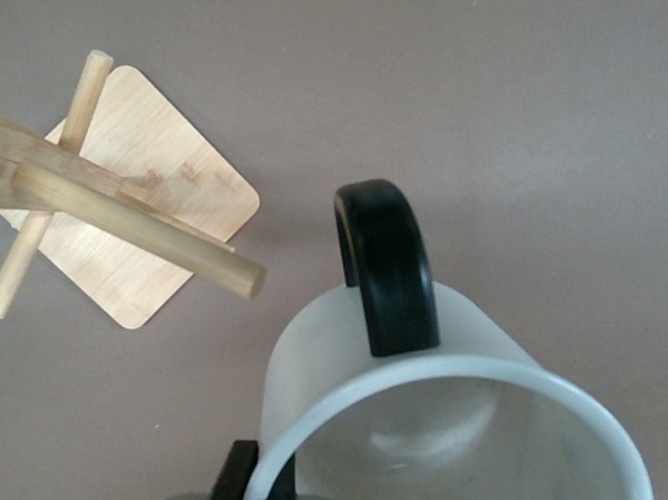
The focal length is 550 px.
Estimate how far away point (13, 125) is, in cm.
14.8
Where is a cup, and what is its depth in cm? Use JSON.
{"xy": [410, 411], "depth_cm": 20.3}
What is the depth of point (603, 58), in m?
0.51
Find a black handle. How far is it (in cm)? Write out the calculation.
Location: (382, 250)
Edge pixels: (368, 180), (403, 352)
Span in pixels = √((403 - 368)² + (352 - 180)²) = 176 px
Actual span ≈ 4.2 cm
Distance = focal length × actual span / span in pixels = 550 × 4.2 / 176 = 13.1 cm
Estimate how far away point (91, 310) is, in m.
0.47
